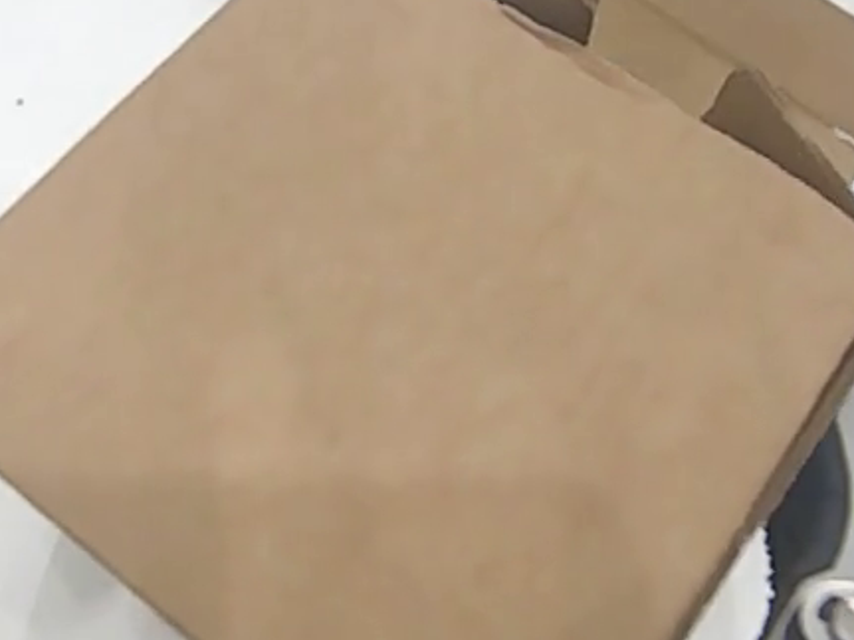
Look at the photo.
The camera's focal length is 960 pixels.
Q1. 19 centimetres wide hole, the carton pass or not
Reply YES or NO.
A1. YES

